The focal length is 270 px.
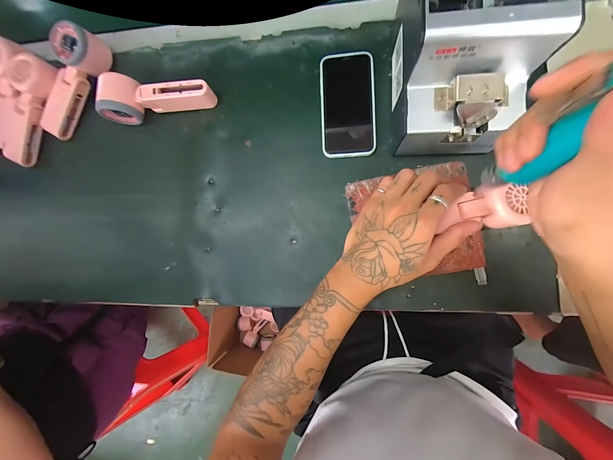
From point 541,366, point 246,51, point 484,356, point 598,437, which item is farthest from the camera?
point 541,366

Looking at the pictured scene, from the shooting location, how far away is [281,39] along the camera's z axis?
0.394 m

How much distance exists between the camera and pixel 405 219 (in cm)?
27.0

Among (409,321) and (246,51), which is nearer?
(246,51)

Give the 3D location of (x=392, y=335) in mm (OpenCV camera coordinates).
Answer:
(162, 199, 502)

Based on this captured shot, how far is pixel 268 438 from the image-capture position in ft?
0.977

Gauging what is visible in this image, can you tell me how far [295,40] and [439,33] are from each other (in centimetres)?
23.3

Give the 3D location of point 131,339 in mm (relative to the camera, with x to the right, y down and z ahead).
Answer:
(-441, 274, 668)

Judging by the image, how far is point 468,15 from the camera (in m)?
0.227

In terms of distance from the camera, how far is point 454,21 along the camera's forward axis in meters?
0.229

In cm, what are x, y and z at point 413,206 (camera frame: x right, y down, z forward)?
(10.9, -2.4, 27.0)

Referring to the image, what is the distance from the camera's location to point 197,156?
1.314 feet

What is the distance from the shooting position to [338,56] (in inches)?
14.89

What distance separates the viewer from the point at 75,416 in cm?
53.1

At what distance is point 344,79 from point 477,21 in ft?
0.600

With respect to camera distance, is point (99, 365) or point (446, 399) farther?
point (99, 365)

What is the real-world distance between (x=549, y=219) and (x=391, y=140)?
22.7 cm

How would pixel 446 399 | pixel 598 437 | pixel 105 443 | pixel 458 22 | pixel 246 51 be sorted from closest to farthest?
1. pixel 458 22
2. pixel 446 399
3. pixel 246 51
4. pixel 598 437
5. pixel 105 443

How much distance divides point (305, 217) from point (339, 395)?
287 millimetres

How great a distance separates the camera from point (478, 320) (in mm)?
479

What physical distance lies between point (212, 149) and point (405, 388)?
1.474ft

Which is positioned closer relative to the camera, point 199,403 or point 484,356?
point 484,356

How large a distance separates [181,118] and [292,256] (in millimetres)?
271
